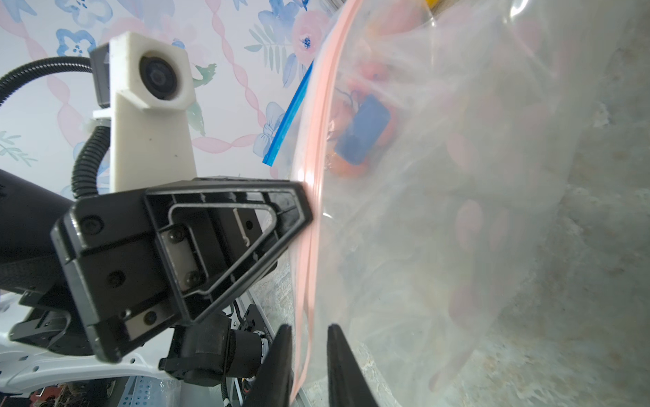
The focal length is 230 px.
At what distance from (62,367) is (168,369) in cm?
12.3

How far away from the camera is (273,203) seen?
0.093 metres

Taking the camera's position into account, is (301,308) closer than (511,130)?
Yes

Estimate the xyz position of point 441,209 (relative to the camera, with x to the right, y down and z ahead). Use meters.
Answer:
(0.132, 0.006, 0.276)

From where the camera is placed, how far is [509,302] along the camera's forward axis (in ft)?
0.669

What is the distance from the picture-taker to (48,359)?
0.259 metres

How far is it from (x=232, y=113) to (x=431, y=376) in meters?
0.612

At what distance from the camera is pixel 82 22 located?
41.2 cm

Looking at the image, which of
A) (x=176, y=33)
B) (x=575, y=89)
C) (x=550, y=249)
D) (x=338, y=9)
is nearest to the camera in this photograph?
(x=550, y=249)

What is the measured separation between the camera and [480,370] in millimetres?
199

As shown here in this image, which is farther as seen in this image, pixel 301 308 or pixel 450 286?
pixel 450 286

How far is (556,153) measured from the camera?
221 millimetres

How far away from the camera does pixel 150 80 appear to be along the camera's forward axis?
11.6 centimetres

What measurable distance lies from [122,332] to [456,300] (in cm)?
25.4

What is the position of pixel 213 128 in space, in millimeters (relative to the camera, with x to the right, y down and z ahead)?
(-278, -174, 565)

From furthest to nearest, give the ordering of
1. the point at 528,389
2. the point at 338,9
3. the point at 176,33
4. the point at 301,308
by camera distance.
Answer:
the point at 338,9 > the point at 176,33 > the point at 528,389 > the point at 301,308

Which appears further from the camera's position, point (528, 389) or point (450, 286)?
point (450, 286)

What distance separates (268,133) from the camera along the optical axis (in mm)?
642

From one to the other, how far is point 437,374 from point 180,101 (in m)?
0.286

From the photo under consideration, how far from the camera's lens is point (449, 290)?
9.38 inches

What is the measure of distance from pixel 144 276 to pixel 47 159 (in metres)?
0.566

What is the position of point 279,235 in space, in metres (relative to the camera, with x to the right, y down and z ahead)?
(-0.019, 0.012, 0.093)

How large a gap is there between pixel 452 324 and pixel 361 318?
0.345 ft
